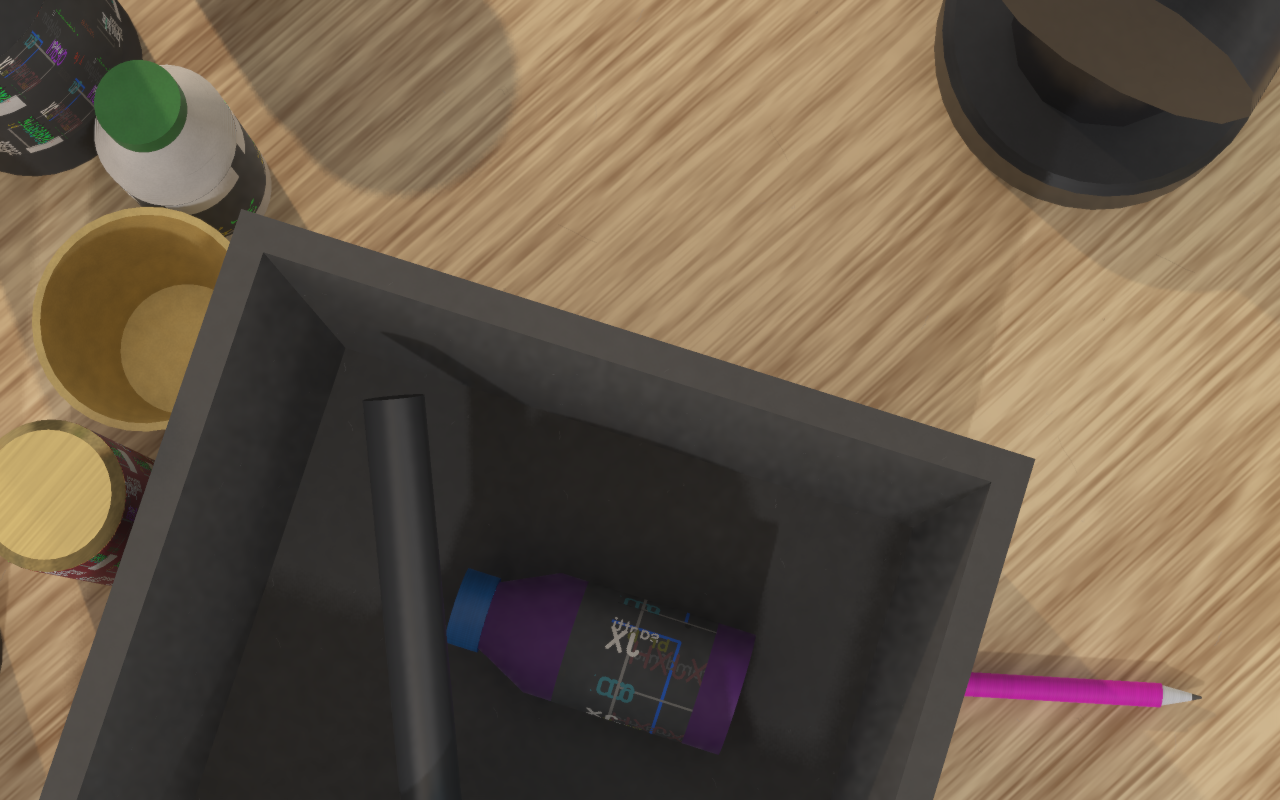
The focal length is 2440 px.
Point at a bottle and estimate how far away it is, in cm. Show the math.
Position in the image: (607, 653)
Opposite edges: (577, 709), (615, 590)
Span in the image = √((615 - 577)² + (709 - 590)²) = 125 px
Physical span ≈ 4.7 cm
Distance = focal length · physical span / span in the image = 2440 · 4.7 / 125 = 91.7 cm
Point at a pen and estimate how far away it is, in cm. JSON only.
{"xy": [1074, 690], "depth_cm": 95.8}
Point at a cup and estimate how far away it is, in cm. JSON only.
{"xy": [126, 313], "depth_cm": 97.6}
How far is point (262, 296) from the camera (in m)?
0.785
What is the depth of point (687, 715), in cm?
92.0
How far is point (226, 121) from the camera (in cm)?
88.9
